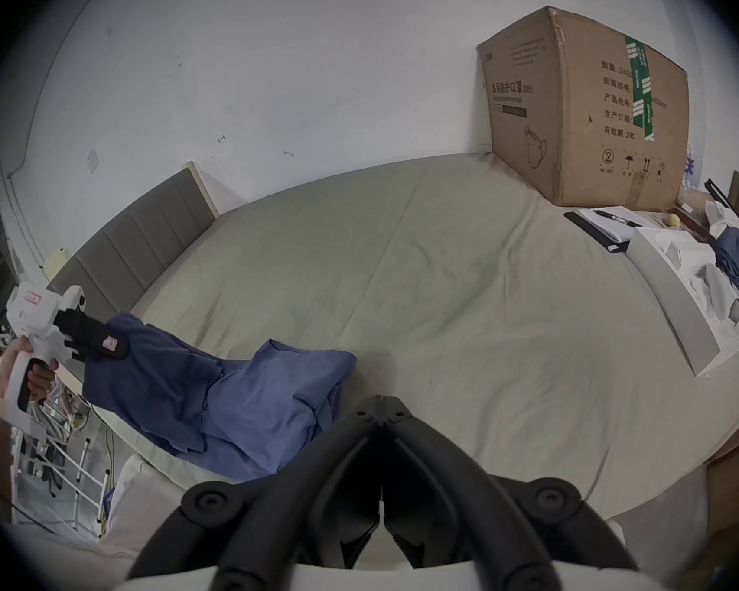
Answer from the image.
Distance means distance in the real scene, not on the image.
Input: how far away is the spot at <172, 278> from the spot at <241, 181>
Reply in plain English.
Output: Close to 66.5 cm.
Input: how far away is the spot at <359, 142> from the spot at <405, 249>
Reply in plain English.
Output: Close to 77.8 cm.
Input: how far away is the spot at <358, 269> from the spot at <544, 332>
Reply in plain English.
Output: Close to 31.7 cm.
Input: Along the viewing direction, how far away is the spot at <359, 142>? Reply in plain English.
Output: 95.2 cm from the camera.
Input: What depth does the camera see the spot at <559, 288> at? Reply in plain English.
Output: It's roughly 29.5 cm from the lens.
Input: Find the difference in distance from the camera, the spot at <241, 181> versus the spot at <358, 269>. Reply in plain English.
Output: It's 67.4 cm deeper.
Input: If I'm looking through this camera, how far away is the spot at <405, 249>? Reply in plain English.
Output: 45.3 cm.
